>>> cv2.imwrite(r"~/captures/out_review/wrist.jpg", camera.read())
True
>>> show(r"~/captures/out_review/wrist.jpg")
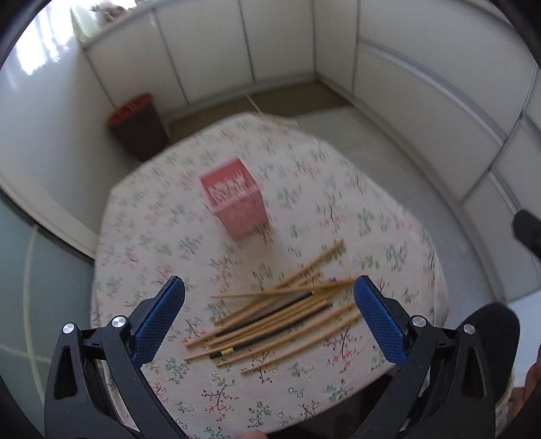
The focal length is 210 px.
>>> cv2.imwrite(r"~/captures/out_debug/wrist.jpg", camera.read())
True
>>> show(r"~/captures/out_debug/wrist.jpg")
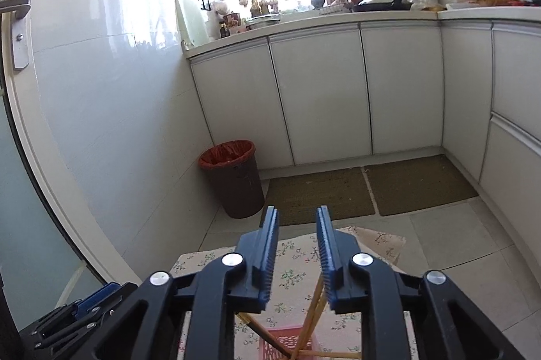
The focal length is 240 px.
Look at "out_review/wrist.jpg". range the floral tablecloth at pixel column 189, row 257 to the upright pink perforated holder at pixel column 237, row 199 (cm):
15.2
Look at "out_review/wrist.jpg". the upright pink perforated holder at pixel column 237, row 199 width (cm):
6.6
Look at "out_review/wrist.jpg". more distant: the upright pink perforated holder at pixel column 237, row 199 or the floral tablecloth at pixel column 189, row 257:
floral tablecloth
